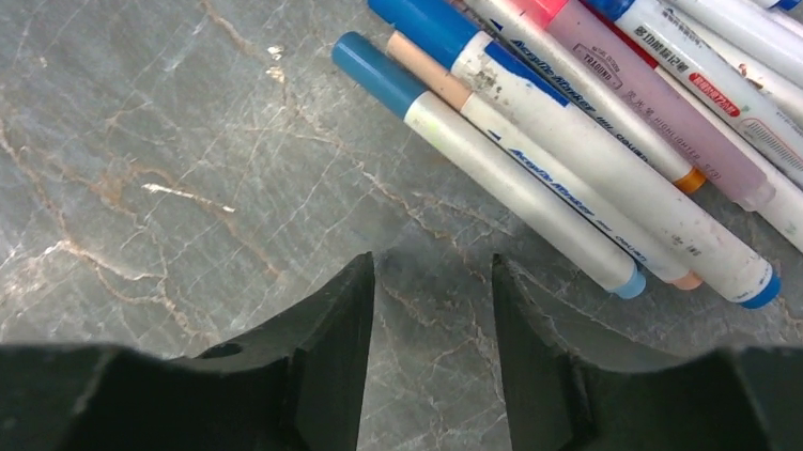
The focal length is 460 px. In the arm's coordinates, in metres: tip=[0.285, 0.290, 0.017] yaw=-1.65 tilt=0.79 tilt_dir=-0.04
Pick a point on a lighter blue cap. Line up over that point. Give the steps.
Lighter blue cap: pixel (762, 299)
Spot straight below the gripper: (434, 258)
Error right in the image ≈ 0.095 m
Error up in the image ≈ -0.007 m
Image right, in the arm's axes = (cos(yaw), sin(yaw)) = (cos(-1.65), sin(-1.65)) = (-0.079, -0.997)
Image up, in the arm's axes = (-sin(yaw), cos(yaw)) = (0.997, -0.079)
Move = error right × image right + error up × image up = 0.095 × (-0.079, -0.997) + (-0.007) × (0.997, -0.079) = (-0.014, -0.094) m
New position = tip + move = (0.285, 0.290) + (-0.014, -0.094) = (0.271, 0.196) m
Distance to move = √((-0.014)² + (-0.094)²) = 0.095 m
Lined up before moving (within 0.02 m)? 0.095 ≥ 0.02, so no
